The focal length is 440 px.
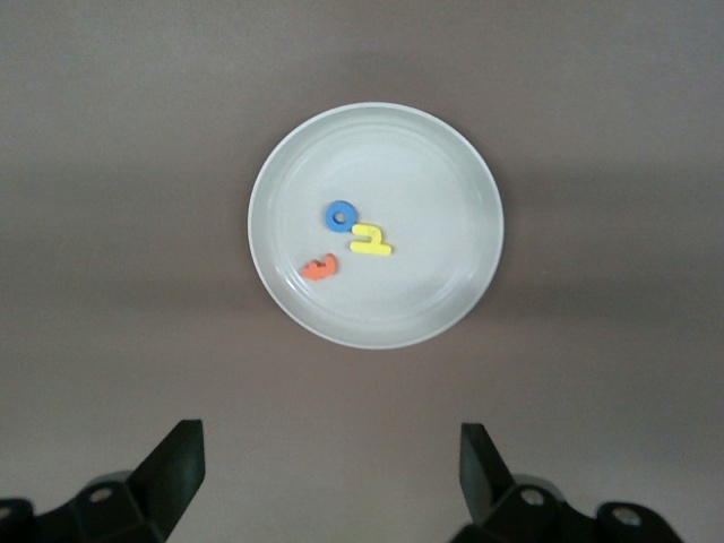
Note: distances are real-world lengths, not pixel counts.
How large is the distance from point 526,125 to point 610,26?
0.081 m

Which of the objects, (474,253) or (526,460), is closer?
(474,253)

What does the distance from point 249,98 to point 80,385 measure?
0.341 meters

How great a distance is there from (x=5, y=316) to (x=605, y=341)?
1.853ft

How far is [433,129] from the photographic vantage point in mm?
311

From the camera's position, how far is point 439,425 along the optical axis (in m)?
0.431

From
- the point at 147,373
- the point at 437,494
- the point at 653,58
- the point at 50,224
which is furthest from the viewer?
the point at 437,494

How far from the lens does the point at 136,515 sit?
0.093m

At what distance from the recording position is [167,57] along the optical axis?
1.072 ft

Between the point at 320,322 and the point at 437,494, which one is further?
the point at 437,494

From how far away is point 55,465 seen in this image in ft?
1.613

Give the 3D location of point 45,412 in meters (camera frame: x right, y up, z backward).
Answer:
(-0.341, -0.149, -0.463)

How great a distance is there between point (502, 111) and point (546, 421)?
0.289m

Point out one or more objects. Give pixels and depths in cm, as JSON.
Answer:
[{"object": "beige plate", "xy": [440, 170], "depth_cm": 33.5}]

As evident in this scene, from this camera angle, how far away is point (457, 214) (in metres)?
0.347

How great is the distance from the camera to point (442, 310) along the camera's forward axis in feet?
1.213

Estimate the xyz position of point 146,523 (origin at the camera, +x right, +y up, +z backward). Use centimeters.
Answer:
(-4.4, -5.0, -8.7)

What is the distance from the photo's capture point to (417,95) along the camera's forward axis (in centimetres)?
32.4
